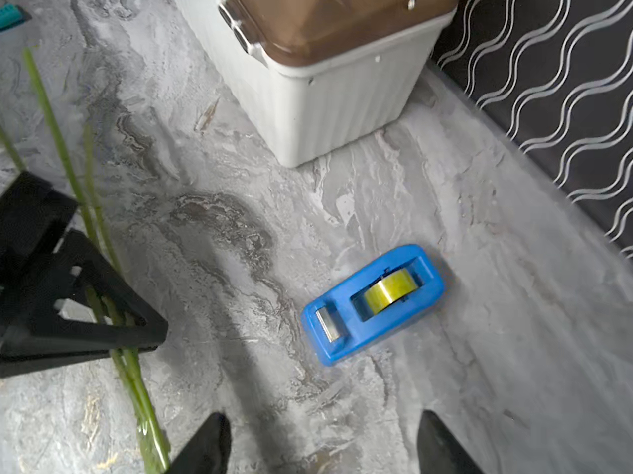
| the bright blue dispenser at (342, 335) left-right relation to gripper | right |
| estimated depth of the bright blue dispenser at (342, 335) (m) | 0.263 |
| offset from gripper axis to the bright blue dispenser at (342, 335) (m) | right by 0.012, down by 0.090 |
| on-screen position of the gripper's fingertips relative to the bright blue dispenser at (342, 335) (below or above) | below |
